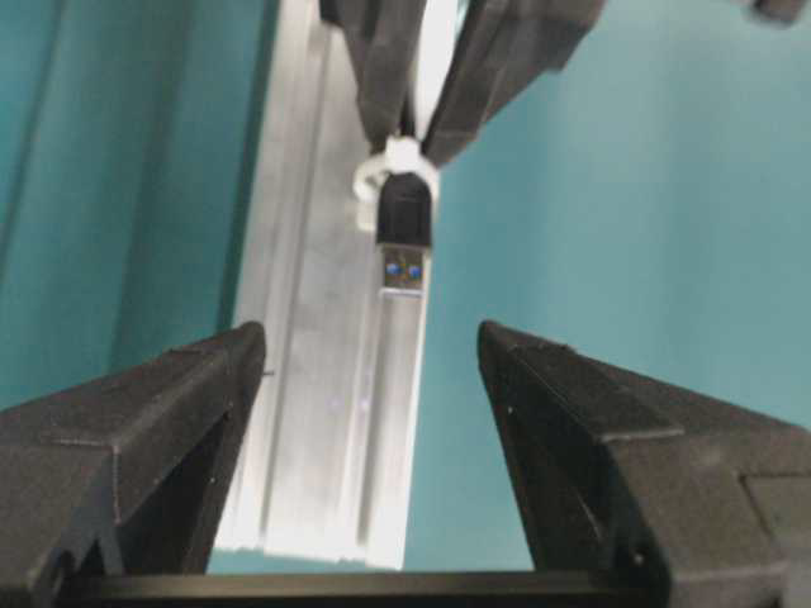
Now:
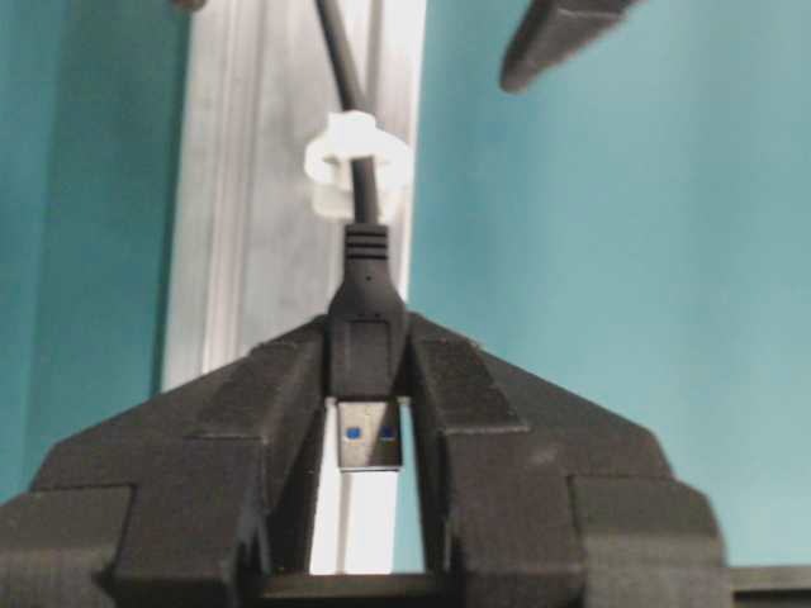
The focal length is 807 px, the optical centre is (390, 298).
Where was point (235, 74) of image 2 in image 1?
[299, 114]
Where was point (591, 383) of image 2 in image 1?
hidden
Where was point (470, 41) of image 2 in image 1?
hidden
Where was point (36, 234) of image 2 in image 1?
[122, 240]
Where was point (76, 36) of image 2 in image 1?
[167, 81]
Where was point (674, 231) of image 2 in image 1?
[657, 264]
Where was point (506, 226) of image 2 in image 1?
[515, 253]
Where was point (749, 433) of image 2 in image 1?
hidden
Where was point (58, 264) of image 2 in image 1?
[139, 264]
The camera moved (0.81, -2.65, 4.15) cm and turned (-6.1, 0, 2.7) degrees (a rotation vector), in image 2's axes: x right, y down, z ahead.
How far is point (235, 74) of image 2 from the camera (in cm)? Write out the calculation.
Match in image 1: (299, 114)
Lens distortion: small
With the camera's turn undone = (299, 114) rotated by (6.1, 0, -2.7) degrees = (285, 26)
Shift in x = 285 - 235 = 50 px
Pixels from centre = 285 - 390 = -105 px
Depth = (focal length · move right - pixels from centre · move ahead) / shift = (807 · 0.81 - (-105) · 4.15) / 50 = (653.67 - (-435.75)) / 50 = 1089.42 / 50 = 21.8 cm
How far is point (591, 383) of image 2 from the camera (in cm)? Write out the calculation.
Match in image 1: hidden, so can't triangulate
Estimated depth ≈ 23.5 cm
